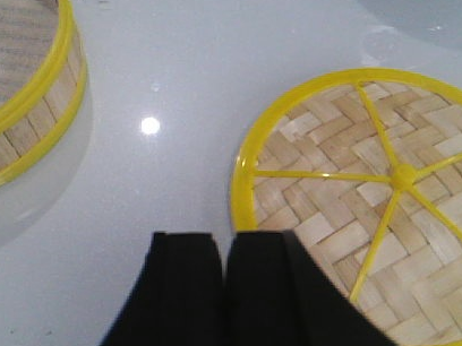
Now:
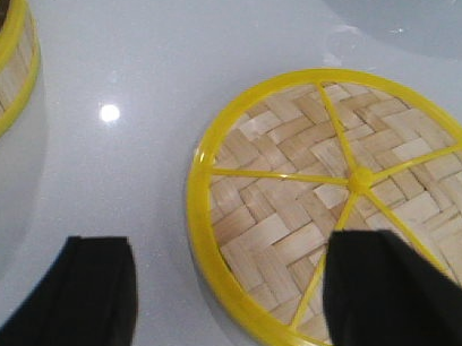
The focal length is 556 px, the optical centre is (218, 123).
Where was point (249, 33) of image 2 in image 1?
[286, 37]
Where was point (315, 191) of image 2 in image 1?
[358, 189]
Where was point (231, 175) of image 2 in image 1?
[274, 176]
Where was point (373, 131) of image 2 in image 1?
[414, 128]
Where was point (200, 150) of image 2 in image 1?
[243, 153]
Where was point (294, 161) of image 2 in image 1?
[336, 160]
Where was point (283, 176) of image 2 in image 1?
[325, 176]
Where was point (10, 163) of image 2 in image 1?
[62, 171]
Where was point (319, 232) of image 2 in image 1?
[364, 230]
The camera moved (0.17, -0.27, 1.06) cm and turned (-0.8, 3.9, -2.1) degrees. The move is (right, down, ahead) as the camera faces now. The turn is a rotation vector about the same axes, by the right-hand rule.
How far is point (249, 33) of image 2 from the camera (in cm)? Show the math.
In image 1: (286, 37)
Lens distortion: small
With the camera's turn undone = (286, 37) rotated by (0.8, -3.9, 2.1) degrees = (251, 31)
Parallax in x = 251 - 249 = 2 px, too small to triangulate
Depth ≈ 47.4 cm
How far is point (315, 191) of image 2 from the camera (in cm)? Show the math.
In image 1: (358, 189)
Lens distortion: small
With the camera's turn undone = (358, 189) rotated by (0.8, -3.9, 2.1) degrees = (316, 185)
Parallax in y = 185 - 191 = -6 px, too small to triangulate
Depth ≈ 36.2 cm
